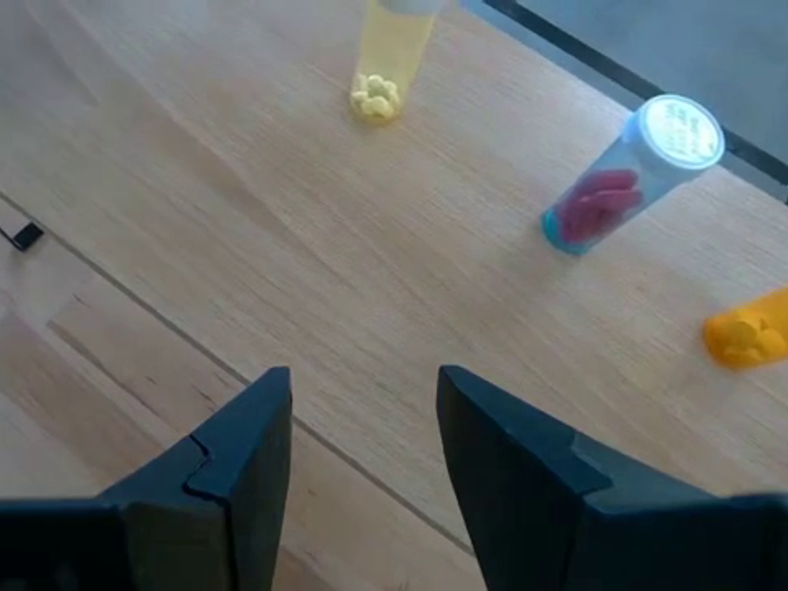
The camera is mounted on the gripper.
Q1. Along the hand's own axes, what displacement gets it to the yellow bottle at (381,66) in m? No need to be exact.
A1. 0.01 metres to the right, 0.07 metres up and 0.12 metres forward

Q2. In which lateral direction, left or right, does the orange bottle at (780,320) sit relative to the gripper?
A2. right

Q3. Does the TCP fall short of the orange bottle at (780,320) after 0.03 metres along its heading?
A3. yes

